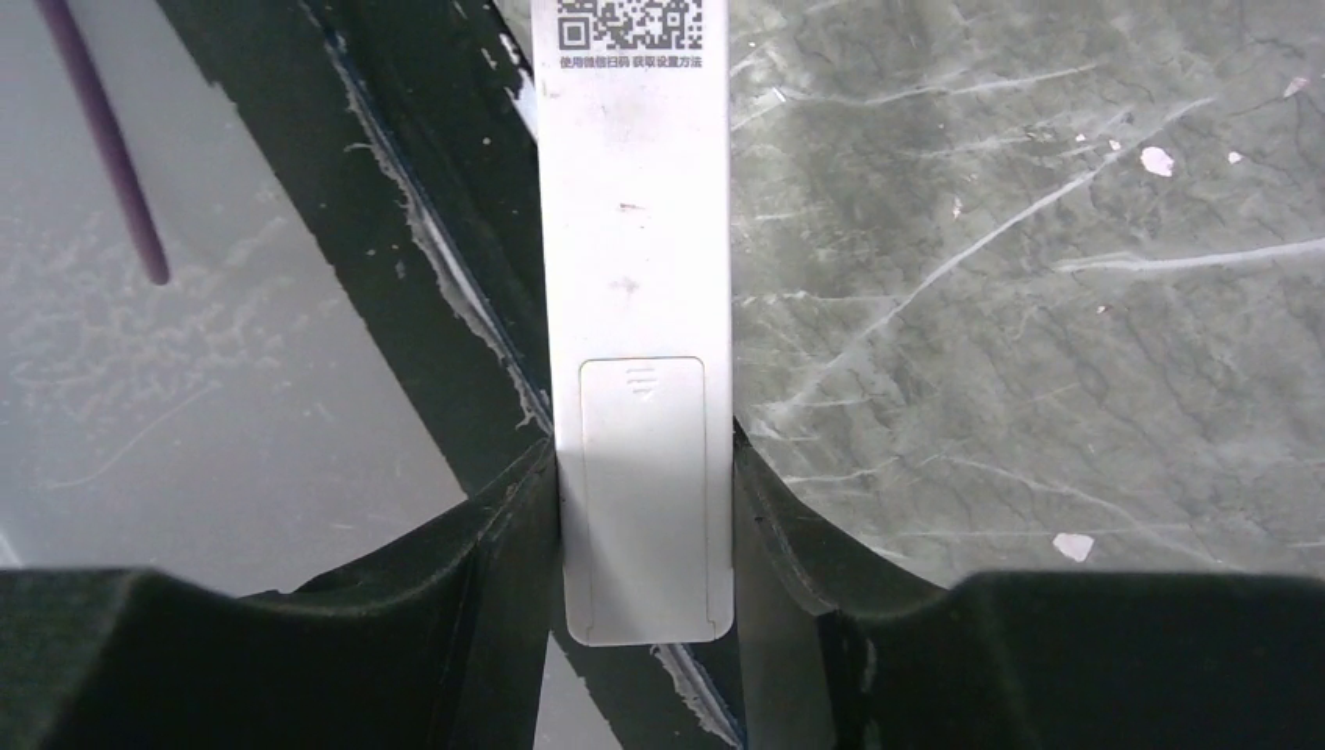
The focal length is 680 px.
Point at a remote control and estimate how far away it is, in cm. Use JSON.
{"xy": [638, 313], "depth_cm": 12.7}
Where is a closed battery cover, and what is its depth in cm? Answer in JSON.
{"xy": [644, 469], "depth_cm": 13.3}
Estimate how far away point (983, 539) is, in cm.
20.4
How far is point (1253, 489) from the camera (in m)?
0.175
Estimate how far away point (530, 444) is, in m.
0.253
